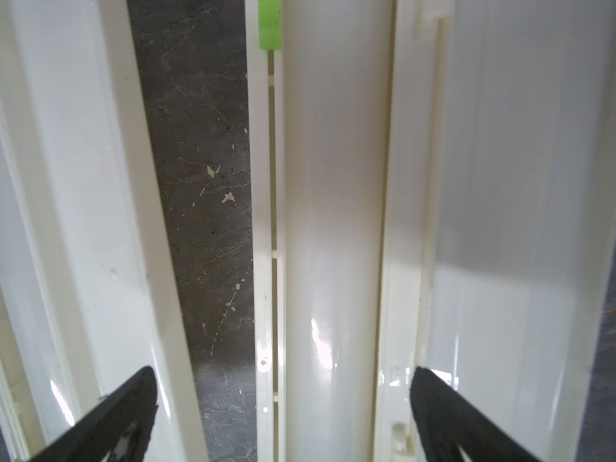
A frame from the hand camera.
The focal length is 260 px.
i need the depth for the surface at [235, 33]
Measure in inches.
Approximately 7.5in
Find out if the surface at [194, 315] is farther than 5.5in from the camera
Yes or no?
Yes
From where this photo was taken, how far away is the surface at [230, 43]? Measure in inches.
Approximately 7.6in
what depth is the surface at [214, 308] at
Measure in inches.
Approximately 8.9in
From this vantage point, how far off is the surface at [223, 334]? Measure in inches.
Approximately 9.0in
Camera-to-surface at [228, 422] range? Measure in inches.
Approximately 9.6in
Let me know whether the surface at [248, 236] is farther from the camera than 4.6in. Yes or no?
Yes
